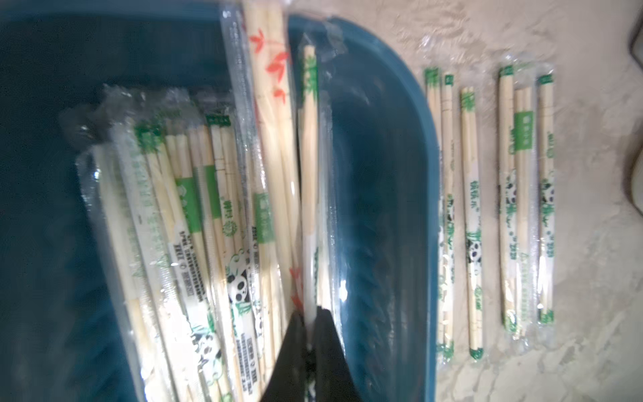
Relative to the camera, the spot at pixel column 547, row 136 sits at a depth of 7 inches.
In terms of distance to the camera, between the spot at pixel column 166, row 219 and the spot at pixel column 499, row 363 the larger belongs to the spot at pixel column 499, row 363.
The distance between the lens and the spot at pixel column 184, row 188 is 4 inches.
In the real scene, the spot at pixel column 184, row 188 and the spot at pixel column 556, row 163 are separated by 11 inches, point to point.
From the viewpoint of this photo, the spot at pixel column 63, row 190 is 4 inches away.
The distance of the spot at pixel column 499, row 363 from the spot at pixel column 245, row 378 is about 9 inches.
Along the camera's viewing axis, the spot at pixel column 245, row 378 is 5 inches out.
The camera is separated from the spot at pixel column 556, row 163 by 7 inches.
